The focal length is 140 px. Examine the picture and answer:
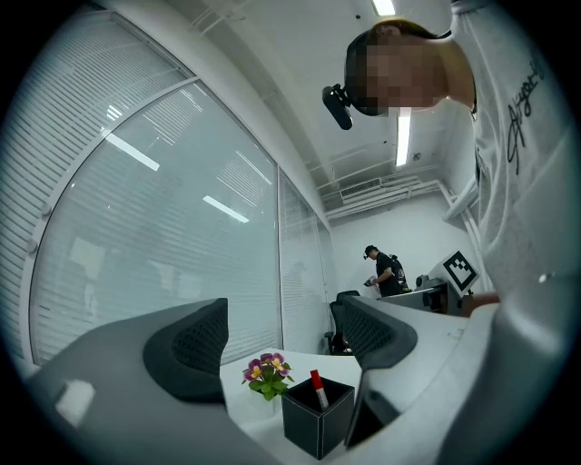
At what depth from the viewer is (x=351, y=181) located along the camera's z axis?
3062 mm

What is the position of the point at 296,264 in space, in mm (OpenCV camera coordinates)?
(51, 294, 1193)

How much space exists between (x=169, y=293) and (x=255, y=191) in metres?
0.788

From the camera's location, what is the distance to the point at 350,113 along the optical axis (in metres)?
1.708

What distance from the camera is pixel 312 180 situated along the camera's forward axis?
9.945ft

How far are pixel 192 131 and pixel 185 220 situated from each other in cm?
49.9

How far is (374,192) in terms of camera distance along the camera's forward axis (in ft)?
8.612

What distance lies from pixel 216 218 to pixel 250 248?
0.814 ft

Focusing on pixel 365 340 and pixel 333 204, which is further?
pixel 333 204

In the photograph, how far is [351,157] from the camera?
2.500 meters

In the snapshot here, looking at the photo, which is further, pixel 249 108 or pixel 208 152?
pixel 249 108

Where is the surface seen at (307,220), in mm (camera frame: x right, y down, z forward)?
(223, -154, 1824)

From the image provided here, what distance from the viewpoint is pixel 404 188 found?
2399 millimetres

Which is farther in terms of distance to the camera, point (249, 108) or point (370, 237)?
point (370, 237)

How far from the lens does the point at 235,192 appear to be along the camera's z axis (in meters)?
0.749

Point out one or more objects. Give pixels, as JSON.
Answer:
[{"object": "holder", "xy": [318, 417]}]

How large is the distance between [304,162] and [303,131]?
2.233 ft

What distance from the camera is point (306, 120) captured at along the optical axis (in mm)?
1769
